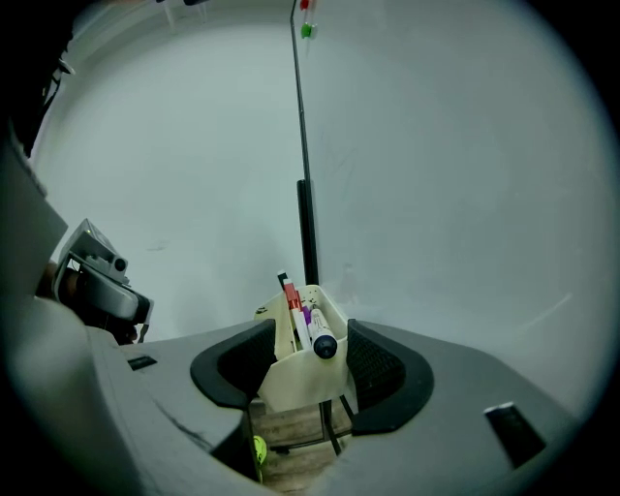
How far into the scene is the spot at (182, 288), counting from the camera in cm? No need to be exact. 55
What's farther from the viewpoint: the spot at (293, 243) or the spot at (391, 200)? spot at (293, 243)
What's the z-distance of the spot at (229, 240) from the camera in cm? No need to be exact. 59
